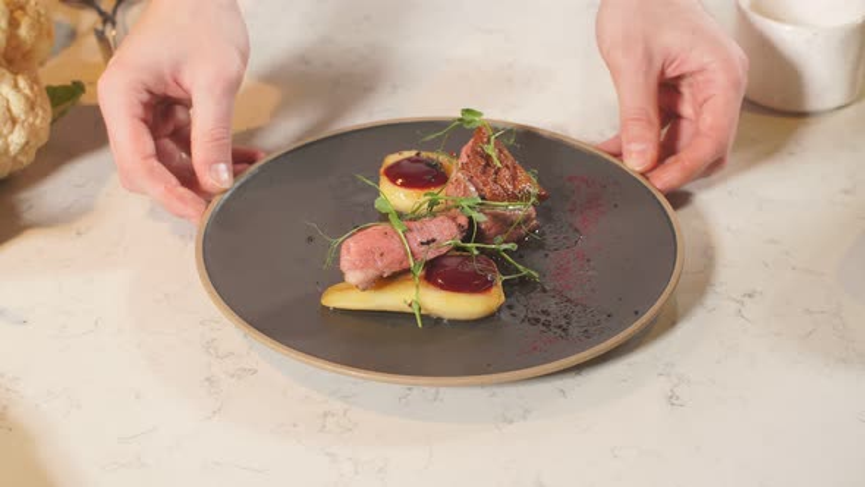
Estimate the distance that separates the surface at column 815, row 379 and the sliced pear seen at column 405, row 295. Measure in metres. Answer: 0.223 m.
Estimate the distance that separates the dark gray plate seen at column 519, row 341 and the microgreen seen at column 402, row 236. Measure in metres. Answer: 0.088 m.
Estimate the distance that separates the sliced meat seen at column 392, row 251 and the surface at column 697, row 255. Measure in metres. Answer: 0.196 m.
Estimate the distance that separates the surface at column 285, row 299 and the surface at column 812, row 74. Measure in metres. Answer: 0.407 m.
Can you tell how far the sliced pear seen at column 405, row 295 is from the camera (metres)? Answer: 0.757 m.
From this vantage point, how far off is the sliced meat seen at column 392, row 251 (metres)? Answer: 0.762 m.
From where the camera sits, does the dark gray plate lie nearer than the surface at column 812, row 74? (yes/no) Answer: Yes.
